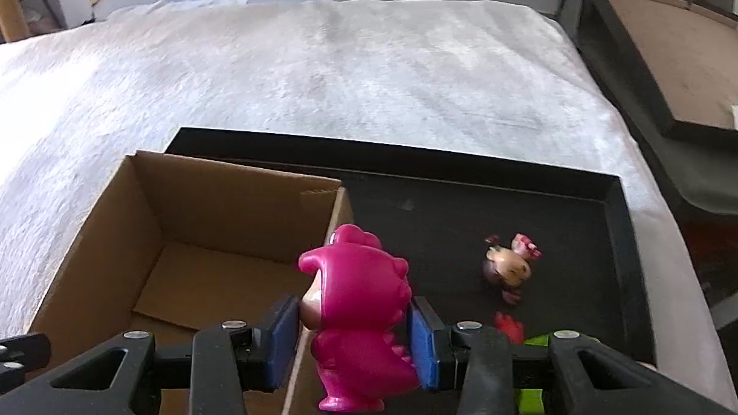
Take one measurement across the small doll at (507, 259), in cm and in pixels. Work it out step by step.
Actual size ~ 3.9 cm
Opposite edges: (496, 284), (520, 233)
Apparent size = sqrt((520 - 496)**2 + (284 - 233)**2) = 56 px
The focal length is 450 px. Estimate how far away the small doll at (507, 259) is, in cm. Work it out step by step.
Depth = focal length * actual size / apparent size = 450 * 3.9 / 56 = 31.3 cm
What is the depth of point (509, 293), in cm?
29.6
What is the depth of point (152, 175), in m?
0.27
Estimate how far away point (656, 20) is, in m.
0.57
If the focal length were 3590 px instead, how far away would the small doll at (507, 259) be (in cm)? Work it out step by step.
Depth = focal length * actual size / apparent size = 3590 * 3.9 / 56 = 250.0 cm
